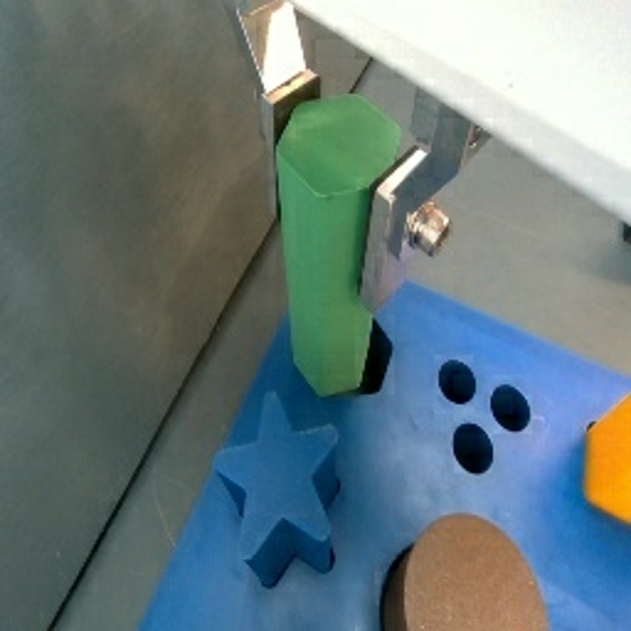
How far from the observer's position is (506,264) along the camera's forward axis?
0.29 meters

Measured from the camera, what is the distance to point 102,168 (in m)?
0.23

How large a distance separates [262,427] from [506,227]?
255 mm

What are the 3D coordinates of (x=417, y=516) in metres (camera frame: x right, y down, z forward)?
(0.048, 0.066, 0.170)

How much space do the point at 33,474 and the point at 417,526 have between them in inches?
7.47

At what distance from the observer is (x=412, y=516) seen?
6.68 inches

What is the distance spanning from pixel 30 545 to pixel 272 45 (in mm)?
210

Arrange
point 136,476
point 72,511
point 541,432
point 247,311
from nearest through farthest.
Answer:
1. point 541,432
2. point 72,511
3. point 136,476
4. point 247,311

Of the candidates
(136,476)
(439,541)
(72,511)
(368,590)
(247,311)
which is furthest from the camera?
(247,311)

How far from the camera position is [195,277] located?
0.26m

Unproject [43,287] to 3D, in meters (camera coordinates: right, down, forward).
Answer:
(-0.142, -0.013, 0.205)

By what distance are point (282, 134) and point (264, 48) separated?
2.1 cm

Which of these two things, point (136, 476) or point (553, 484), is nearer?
point (553, 484)

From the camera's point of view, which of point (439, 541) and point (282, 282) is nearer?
point (439, 541)

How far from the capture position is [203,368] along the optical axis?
0.863 feet

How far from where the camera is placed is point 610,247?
29.2cm

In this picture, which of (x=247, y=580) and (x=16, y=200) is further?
(x=16, y=200)

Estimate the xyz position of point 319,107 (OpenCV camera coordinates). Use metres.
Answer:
(0.004, -0.057, 0.138)

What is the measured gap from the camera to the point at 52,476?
200mm

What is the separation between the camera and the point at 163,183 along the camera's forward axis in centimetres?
25.3

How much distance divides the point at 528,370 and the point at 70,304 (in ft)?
0.81

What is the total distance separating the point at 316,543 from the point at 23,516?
0.525 ft

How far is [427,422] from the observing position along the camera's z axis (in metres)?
0.19
